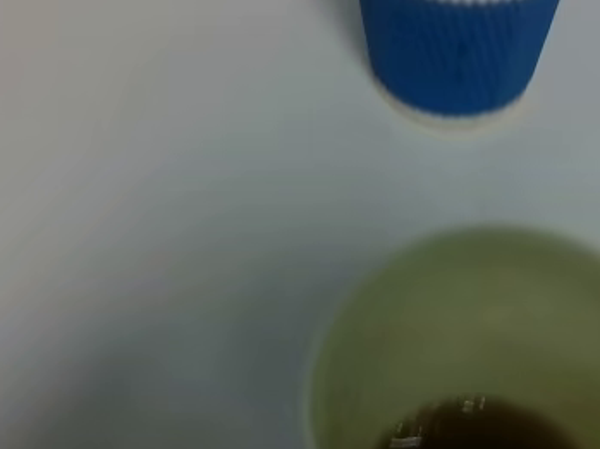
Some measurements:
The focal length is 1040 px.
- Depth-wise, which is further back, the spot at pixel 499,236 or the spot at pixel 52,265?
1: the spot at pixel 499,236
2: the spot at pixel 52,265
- 2
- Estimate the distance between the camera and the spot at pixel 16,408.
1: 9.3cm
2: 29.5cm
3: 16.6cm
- 2
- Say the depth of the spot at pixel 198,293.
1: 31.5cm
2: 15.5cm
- 1
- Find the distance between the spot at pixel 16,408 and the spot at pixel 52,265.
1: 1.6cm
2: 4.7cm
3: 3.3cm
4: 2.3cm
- 2
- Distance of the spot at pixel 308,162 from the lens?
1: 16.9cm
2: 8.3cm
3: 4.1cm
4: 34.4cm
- 4
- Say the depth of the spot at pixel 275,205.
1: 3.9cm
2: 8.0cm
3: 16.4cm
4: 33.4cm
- 4
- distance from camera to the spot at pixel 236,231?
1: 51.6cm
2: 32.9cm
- 2
